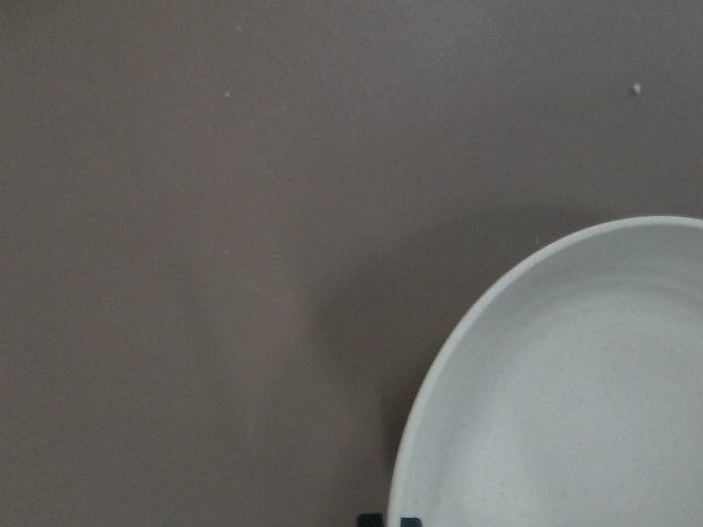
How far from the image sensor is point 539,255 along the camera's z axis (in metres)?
0.160

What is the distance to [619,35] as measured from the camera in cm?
19.6

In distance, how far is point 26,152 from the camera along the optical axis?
160mm

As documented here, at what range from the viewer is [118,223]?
0.162m

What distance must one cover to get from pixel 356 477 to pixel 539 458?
0.202 feet

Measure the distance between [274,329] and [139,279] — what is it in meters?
0.045

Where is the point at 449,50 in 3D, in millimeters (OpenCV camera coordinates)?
(35, -75, 184)

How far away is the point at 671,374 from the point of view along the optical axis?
18.3 cm

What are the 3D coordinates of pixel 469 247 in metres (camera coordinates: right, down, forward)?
(0.041, -0.005, 0.180)

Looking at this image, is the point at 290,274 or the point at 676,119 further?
the point at 676,119

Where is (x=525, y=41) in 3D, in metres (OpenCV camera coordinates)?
(0.063, -0.080, 0.189)

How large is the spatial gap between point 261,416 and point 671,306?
144mm

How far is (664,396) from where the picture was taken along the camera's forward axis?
182 millimetres

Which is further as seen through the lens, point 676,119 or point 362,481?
point 676,119

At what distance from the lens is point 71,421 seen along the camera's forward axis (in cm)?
15.5

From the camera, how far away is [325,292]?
17.0 centimetres

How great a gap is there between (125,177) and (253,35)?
0.063 m

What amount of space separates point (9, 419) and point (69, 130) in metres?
0.089

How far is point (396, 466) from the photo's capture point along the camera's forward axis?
0.517 feet

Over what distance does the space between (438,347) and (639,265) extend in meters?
0.071

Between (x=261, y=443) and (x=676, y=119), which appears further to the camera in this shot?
(x=676, y=119)
